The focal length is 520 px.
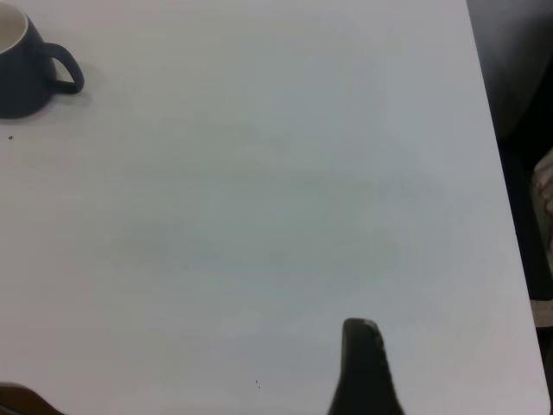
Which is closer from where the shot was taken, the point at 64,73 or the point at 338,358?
the point at 338,358

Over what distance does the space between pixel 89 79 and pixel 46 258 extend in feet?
0.71

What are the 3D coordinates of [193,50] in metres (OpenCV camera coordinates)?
(-0.091, -0.190, 0.620)

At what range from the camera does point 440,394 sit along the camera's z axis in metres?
0.45

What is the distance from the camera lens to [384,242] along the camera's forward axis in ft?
1.70

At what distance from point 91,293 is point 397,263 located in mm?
286

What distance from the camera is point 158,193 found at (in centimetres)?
52.6

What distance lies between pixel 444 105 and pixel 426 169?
0.10m

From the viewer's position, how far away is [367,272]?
50.1 cm

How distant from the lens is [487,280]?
0.51 meters

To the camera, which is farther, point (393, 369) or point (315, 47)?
point (315, 47)

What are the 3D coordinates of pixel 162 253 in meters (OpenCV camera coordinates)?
(-0.103, 0.039, 0.495)

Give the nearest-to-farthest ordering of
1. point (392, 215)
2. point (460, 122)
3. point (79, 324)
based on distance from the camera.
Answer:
1. point (79, 324)
2. point (392, 215)
3. point (460, 122)

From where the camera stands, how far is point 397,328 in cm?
47.7

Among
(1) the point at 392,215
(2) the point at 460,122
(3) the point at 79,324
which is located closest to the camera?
(3) the point at 79,324

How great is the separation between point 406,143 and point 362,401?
1.692ft

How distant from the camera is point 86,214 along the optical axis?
0.51 meters

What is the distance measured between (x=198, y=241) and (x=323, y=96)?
0.23 meters

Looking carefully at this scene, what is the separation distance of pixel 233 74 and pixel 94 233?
242mm

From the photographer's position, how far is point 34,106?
550 mm

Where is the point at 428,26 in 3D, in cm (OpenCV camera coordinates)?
(19.7, -23.5, 67.0)

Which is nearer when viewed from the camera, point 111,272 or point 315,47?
point 111,272

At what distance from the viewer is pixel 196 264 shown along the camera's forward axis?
49.2cm
